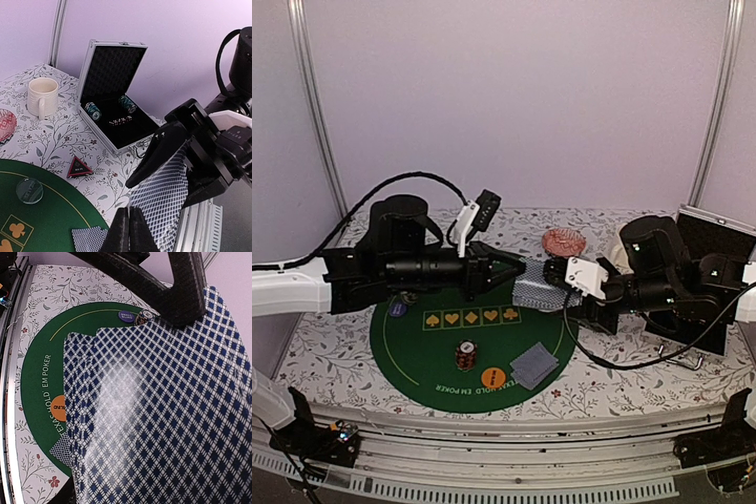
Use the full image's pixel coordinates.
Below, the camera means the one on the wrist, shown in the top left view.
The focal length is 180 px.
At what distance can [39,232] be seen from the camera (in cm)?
27.4

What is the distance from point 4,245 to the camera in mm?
226

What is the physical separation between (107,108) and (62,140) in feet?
0.660

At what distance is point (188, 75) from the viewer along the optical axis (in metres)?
0.615

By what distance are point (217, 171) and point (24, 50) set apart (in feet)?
2.440

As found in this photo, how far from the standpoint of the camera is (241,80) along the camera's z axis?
6.12 inches

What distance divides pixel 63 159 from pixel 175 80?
1.576 feet

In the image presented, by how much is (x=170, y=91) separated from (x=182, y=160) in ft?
1.839

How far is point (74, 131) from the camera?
1.644 feet

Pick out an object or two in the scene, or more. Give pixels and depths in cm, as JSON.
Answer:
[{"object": "black-and-red triangular marker", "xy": [79, 168], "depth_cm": 40.8}, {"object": "open metal case", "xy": [114, 94], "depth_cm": 63.8}, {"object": "cream mug", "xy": [42, 96], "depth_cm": 45.1}, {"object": "pale-green button", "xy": [30, 190], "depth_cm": 32.5}, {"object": "checkered cloth", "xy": [164, 191], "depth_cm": 13.1}]

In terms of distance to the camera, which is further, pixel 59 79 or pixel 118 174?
pixel 59 79

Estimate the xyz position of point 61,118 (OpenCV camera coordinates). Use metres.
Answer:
(-0.197, -0.021, 0.520)

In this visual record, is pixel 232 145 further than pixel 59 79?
No

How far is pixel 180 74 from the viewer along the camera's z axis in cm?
62.6

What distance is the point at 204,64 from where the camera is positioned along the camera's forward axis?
1.874ft

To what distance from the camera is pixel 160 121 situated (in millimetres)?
676

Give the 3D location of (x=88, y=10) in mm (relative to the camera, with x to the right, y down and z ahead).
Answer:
(-153, -466, 608)

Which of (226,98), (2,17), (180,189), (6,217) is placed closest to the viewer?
(180,189)
